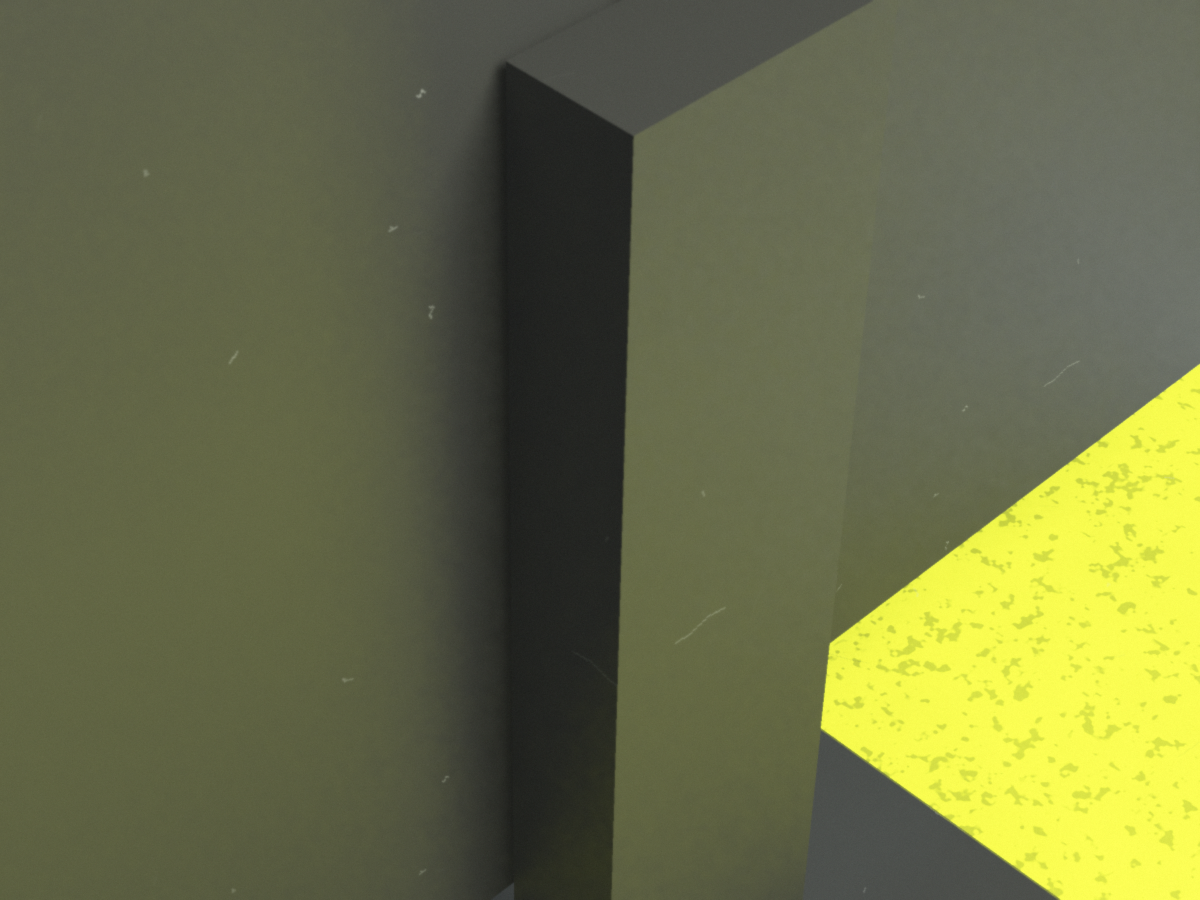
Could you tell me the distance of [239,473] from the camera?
0.37 metres

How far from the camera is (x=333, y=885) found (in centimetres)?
44.2

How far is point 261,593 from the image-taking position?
1.269 feet

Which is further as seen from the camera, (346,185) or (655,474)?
(655,474)

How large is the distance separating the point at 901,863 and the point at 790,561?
0.18 m

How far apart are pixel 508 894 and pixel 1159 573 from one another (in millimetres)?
206

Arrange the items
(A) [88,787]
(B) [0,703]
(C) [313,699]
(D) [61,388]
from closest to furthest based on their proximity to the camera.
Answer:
(D) [61,388] → (B) [0,703] → (A) [88,787] → (C) [313,699]

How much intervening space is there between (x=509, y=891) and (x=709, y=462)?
0.22 metres

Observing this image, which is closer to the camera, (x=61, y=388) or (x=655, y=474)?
(x=61, y=388)

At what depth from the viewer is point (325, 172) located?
0.35 m

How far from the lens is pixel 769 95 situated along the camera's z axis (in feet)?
1.22

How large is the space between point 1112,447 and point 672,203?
15.27 inches

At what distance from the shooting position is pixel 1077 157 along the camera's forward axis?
0.51 meters

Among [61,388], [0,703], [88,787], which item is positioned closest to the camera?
[61,388]

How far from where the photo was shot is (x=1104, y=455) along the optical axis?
0.73 metres

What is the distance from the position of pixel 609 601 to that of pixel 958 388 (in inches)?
5.22

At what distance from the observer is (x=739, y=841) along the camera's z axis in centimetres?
48.5

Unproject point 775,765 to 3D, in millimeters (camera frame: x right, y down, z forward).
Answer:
(32, 58, 481)

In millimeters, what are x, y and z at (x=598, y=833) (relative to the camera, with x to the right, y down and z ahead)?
(0, 66, 451)

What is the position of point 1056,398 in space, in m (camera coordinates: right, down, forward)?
(0.097, -0.011, 0.555)

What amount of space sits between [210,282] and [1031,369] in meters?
0.24

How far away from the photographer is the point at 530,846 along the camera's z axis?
472 millimetres
